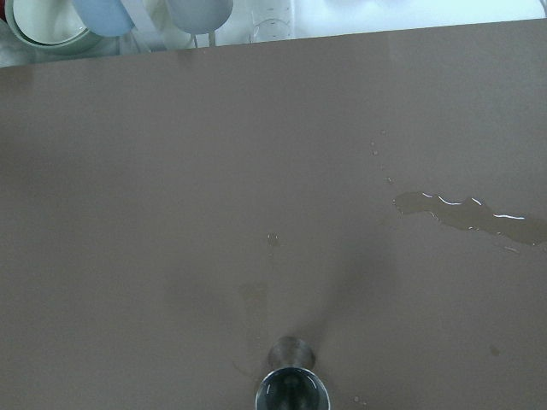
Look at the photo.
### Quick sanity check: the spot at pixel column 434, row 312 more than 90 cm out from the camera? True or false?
False

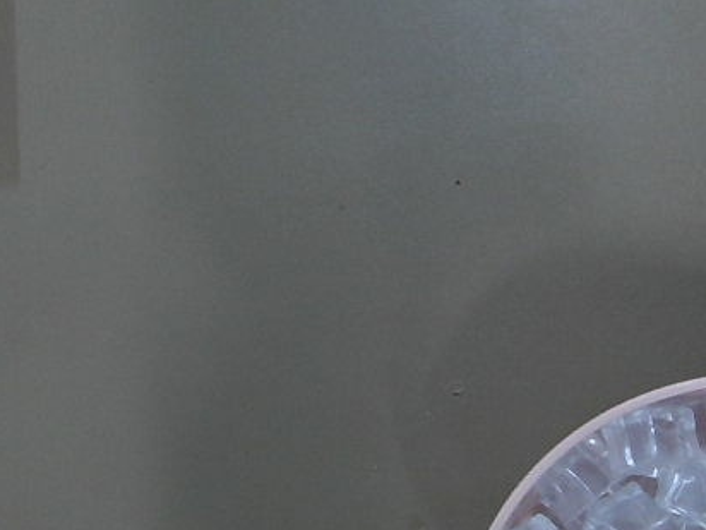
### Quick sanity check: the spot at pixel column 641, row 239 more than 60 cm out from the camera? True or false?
False

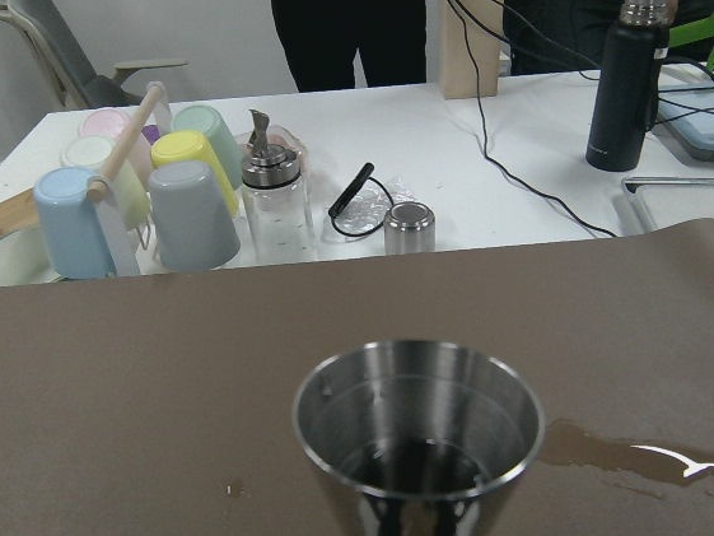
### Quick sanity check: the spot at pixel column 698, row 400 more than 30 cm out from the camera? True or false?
True

